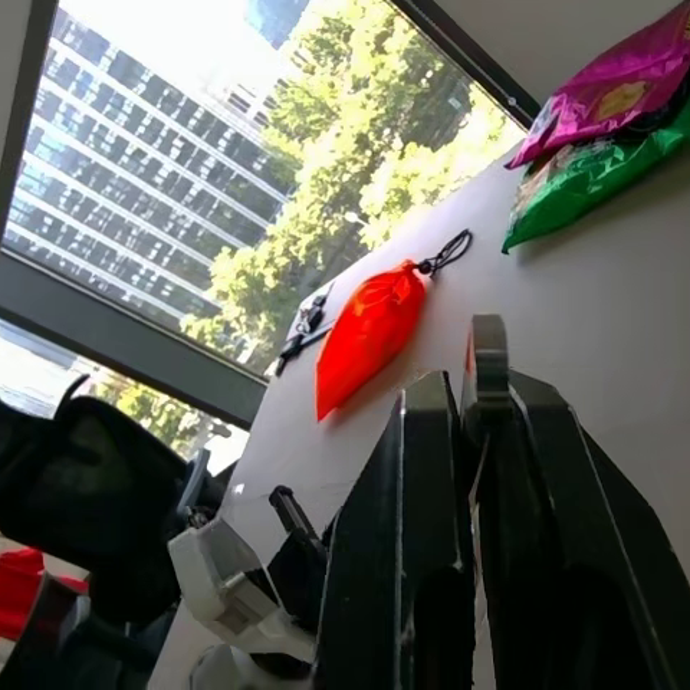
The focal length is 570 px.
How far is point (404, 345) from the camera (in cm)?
62.6
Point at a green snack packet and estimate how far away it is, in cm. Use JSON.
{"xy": [572, 180], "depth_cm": 45.8}
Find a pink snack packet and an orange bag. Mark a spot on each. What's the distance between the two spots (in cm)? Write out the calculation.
Pink snack packet: at (630, 82), depth ≈ 45.0 cm
Orange bag: at (378, 319), depth ≈ 61.1 cm
Difference across the image ≈ 27.8 cm
Depth difference = 61.1 - 45.0 = 16.1 cm
Straight-line distance = √(difference across the image² + depth difference²) = √(27.8² + 16.1²) = 32.1 cm
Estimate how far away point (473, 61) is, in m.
0.768
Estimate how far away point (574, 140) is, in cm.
47.4
